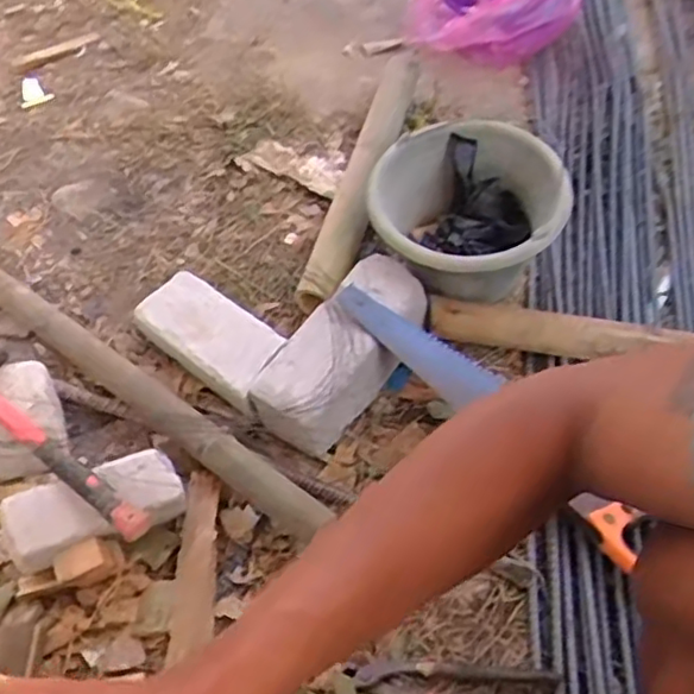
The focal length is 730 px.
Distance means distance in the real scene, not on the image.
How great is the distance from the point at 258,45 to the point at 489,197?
2.195 ft

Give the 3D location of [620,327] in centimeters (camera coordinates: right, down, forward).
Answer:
(36.2, -2.6, 96.6)

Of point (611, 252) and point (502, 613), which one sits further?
point (611, 252)

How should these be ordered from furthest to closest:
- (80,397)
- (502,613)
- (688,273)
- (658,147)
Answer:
1. (658,147)
2. (688,273)
3. (80,397)
4. (502,613)

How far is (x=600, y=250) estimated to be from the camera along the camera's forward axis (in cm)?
115.9

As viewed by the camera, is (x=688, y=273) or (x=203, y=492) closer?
(x=203, y=492)

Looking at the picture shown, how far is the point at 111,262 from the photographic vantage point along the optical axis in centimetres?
110.9

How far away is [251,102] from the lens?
1313 millimetres

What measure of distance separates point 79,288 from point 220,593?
51.2 cm

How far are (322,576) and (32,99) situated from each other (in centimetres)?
125.6

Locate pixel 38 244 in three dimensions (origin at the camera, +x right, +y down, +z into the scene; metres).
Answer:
(-0.469, -0.156, 1.111)

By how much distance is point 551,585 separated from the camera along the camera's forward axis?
0.830 m

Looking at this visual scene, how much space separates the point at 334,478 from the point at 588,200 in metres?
0.643

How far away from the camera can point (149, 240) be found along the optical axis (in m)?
1.126

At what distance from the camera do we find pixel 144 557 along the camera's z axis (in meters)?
0.833

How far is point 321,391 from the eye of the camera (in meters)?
0.866

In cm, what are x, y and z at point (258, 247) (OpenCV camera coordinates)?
(-13.7, -15.4, 113.1)

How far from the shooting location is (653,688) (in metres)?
0.380

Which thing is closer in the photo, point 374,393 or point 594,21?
point 374,393

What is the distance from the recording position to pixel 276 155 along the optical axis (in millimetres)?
1227

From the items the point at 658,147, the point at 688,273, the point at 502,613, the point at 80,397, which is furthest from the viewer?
the point at 658,147

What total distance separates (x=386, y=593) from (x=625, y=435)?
144 mm

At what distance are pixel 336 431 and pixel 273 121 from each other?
0.624 meters
